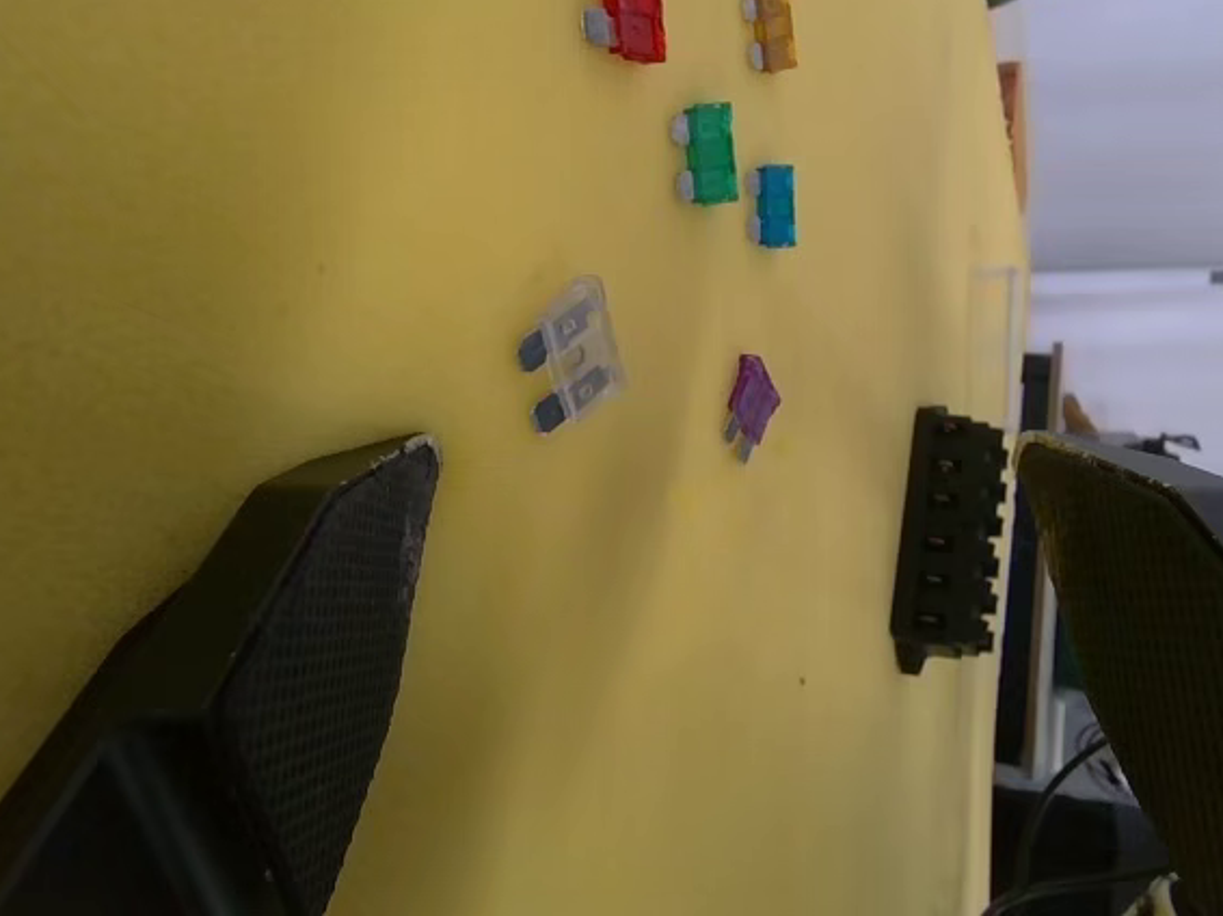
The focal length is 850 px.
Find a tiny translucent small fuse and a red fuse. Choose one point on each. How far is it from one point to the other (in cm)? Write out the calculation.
Tiny translucent small fuse: pixel (571, 342), depth ≈ 12.5 cm
Red fuse: pixel (629, 24), depth ≈ 13.6 cm
Offset across the image ≈ 5.3 cm
Depth offset = 13.6 - 12.5 = 1.1 cm
Total distance = √(offset across the image² + depth offset²) = √(5.3² + 1.1²) = 5.4 cm
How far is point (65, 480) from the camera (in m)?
0.068
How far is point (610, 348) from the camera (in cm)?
13.4
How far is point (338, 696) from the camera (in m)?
0.069
